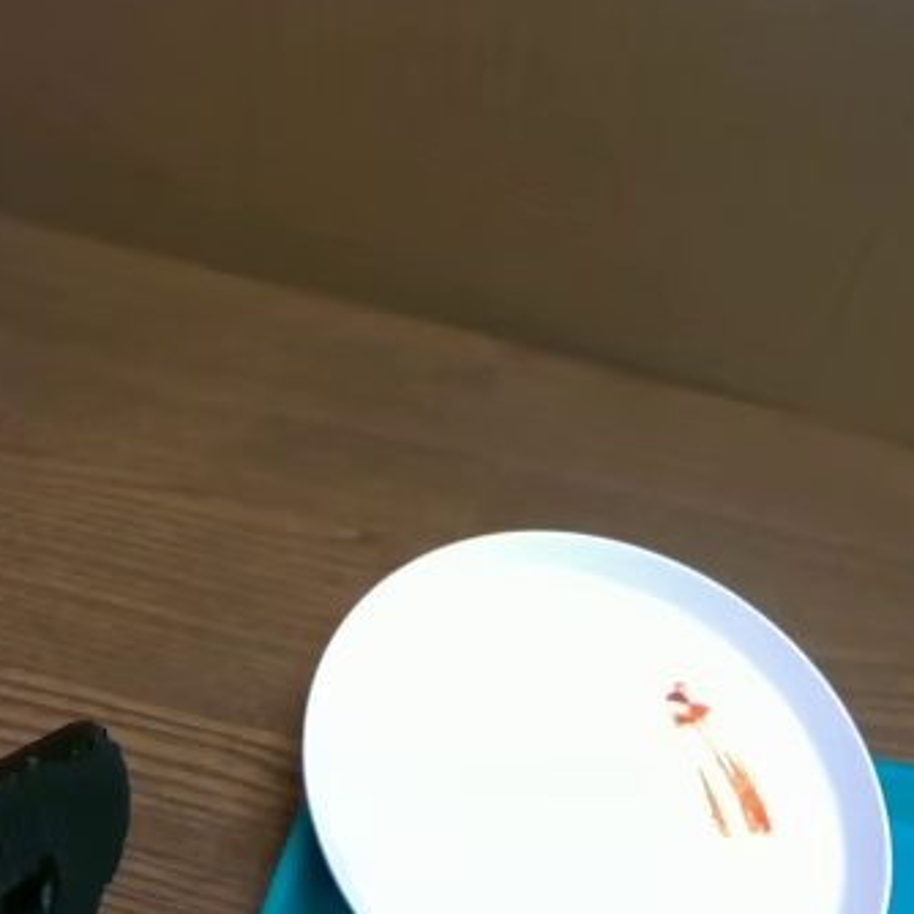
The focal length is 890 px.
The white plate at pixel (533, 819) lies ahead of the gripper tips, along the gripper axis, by 12.9 cm.
